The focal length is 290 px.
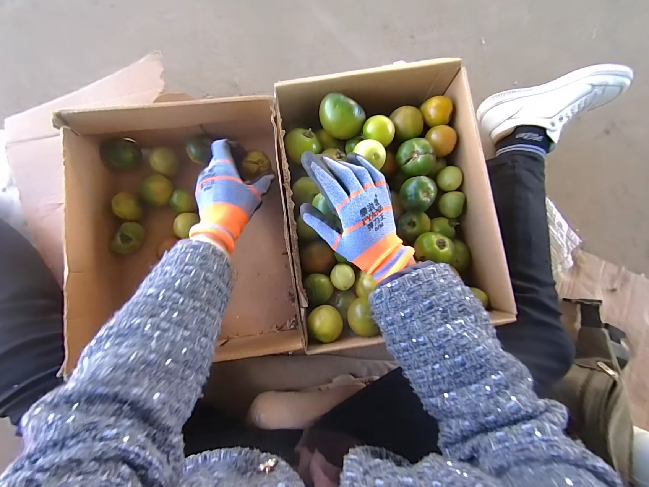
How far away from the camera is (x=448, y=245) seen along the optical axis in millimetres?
382

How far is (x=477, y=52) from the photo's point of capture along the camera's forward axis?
0.670m

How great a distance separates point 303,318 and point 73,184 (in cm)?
33.0

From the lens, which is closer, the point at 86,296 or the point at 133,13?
the point at 86,296

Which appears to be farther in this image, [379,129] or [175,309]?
[379,129]

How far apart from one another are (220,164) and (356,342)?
284 mm

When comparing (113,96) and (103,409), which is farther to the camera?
(113,96)

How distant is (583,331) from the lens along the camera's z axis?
555 mm

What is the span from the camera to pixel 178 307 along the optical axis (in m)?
0.281

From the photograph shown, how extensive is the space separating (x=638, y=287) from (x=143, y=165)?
0.979 m

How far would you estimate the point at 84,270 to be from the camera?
1.174ft

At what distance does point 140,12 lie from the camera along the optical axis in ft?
2.079

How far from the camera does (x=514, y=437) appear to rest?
24.7 cm

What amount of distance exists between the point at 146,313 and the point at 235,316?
0.197 m

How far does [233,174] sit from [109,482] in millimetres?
304

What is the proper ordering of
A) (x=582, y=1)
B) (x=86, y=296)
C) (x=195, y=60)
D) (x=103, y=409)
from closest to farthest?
1. (x=103, y=409)
2. (x=86, y=296)
3. (x=195, y=60)
4. (x=582, y=1)

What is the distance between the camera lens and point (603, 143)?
2.154 feet

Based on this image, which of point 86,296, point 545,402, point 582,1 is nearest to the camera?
point 545,402

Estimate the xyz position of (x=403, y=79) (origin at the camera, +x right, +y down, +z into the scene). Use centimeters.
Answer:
(11.4, -23.8, 41.5)

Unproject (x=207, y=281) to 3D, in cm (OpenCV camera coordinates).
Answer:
(-12.6, 4.1, 30.7)

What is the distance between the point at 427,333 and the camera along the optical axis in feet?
0.976

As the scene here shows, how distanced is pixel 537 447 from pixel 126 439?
32.2 centimetres

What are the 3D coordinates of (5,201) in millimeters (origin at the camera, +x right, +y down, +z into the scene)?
(-500, -66, 447)
